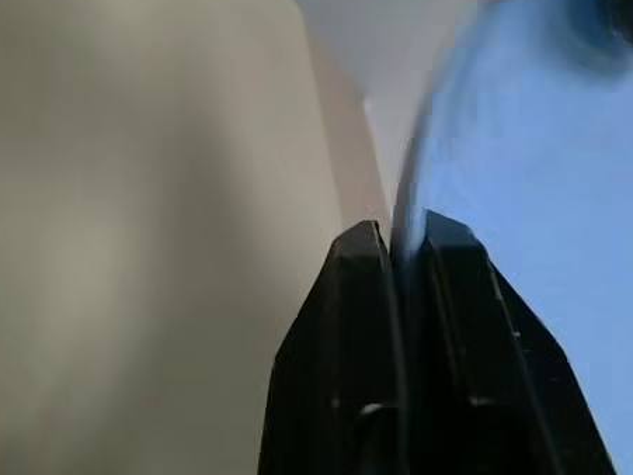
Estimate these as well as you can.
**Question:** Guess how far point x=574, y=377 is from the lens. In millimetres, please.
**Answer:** roughly 63 mm

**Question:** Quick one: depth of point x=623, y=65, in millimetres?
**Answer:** roughly 142 mm

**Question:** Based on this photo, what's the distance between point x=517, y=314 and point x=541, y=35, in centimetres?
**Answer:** roughly 8.7 cm

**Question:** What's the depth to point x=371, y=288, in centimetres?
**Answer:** roughly 7.1 cm

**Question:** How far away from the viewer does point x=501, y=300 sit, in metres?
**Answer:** roughly 0.069 m

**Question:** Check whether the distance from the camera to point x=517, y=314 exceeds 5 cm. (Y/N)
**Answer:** Y

